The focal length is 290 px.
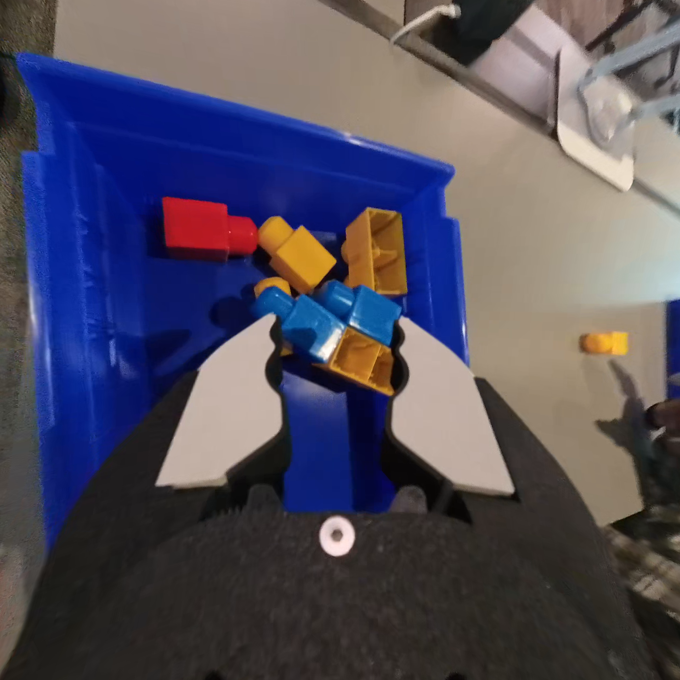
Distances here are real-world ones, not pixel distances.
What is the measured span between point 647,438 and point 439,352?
0.706 m

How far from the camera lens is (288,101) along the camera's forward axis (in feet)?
0.820

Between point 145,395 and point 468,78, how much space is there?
1.574ft

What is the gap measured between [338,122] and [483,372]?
12.28 inches

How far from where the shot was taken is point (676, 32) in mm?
339

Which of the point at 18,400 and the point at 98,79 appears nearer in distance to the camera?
the point at 98,79

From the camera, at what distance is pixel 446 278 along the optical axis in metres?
0.198

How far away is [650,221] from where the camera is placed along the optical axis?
0.547 metres

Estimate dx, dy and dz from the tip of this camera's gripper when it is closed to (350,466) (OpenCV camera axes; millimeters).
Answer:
(10, 128, 122)

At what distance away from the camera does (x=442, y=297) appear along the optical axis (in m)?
0.202

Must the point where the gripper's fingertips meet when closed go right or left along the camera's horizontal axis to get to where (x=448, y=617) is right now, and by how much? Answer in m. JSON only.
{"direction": "right", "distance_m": 0.016}

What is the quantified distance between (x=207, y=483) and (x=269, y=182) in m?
0.179

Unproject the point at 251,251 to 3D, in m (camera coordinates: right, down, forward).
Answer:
(-0.066, -0.066, 0.214)

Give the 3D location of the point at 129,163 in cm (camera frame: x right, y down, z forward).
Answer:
(-11.3, -9.5, 15.3)

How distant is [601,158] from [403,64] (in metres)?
0.395

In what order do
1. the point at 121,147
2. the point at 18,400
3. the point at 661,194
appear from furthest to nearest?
the point at 661,194, the point at 18,400, the point at 121,147

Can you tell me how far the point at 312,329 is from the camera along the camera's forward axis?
0.605 feet

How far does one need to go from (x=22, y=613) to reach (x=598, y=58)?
3.299 metres

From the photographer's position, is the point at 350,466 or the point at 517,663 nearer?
the point at 517,663

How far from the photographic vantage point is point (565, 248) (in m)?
0.426

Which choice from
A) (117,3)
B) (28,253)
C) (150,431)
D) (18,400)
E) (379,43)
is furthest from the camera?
(379,43)

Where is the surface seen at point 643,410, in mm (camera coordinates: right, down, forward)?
(558, 130, 524)

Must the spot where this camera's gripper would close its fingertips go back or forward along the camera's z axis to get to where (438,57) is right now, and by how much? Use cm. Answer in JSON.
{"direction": "forward", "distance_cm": 18.0}

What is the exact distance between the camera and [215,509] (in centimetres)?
6.1

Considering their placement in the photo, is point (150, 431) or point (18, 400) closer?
point (150, 431)

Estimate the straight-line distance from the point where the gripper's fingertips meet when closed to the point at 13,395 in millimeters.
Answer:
1000

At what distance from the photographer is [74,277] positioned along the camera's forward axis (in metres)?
0.122
